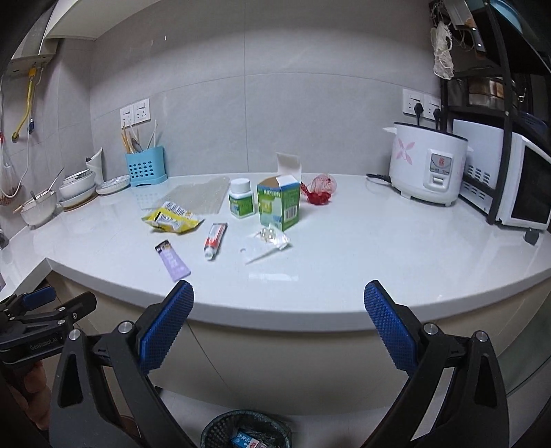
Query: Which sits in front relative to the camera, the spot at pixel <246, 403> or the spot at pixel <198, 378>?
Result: That's the spot at pixel <198, 378>.
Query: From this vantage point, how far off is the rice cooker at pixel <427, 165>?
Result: Roughly 15.8 inches.
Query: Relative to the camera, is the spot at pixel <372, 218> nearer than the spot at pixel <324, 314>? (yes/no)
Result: No
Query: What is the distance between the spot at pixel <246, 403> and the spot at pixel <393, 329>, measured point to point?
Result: Around 27.2 inches.
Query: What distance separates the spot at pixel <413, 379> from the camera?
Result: 1.6 inches or so.
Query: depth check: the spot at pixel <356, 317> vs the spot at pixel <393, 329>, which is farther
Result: The spot at pixel <356, 317>, it's more distant.
